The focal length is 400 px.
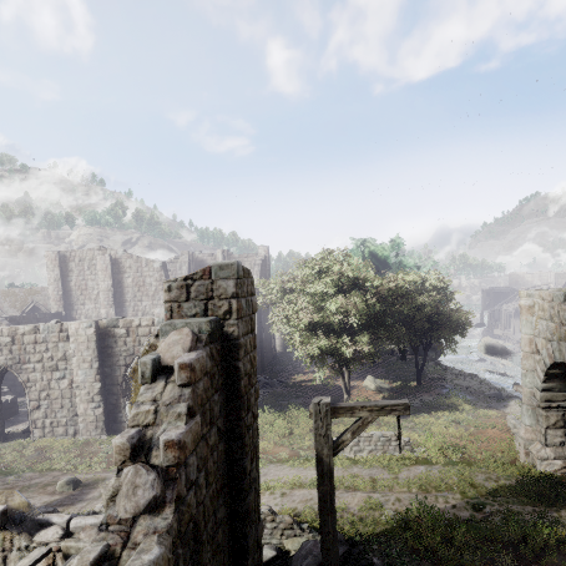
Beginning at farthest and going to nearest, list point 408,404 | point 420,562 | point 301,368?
1. point 301,368
2. point 420,562
3. point 408,404

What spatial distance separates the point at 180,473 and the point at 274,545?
6489 millimetres

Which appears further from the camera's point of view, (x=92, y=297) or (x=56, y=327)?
(x=92, y=297)

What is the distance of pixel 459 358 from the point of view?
54183mm

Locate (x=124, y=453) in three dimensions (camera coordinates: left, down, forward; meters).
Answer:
(1.88, 2.06, 4.85)

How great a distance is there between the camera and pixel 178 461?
15.8 feet

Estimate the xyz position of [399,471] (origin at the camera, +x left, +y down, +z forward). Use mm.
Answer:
(-4039, 6539, 12969)

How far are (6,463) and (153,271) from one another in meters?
24.5

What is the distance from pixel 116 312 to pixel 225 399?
37.7 meters

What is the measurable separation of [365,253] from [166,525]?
36.6 meters

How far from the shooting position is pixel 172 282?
23.7 ft

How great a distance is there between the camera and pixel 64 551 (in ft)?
25.3

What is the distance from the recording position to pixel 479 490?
37.4 ft

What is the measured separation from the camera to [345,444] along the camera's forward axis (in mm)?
6047

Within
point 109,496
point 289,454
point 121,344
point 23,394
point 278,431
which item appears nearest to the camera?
point 109,496

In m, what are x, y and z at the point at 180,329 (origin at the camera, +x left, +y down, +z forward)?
(1.54, 0.74, 6.26)

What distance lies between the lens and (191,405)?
5.39m

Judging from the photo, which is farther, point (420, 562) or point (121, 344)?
point (121, 344)

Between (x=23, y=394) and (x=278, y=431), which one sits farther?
(x=23, y=394)

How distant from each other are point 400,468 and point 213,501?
31.2 feet

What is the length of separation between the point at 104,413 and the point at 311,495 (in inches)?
495

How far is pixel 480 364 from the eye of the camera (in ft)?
161

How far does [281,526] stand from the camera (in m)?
10.1
